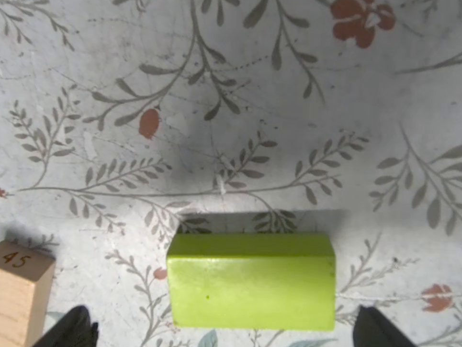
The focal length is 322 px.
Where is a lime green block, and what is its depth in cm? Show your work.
Position in the image: (251, 286)
Opposite edges: (167, 280), (335, 282)
Size in pixels = √((335 − 167)² + (282 − 280)²) = 168 px
Physical size ≈ 6.1 cm
Depth = focal length × physical size / size in pixels = 322 × 6.1 / 168 = 11.7 cm
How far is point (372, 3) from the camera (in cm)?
10.3
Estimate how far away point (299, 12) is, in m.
0.11
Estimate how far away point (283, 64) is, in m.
0.11
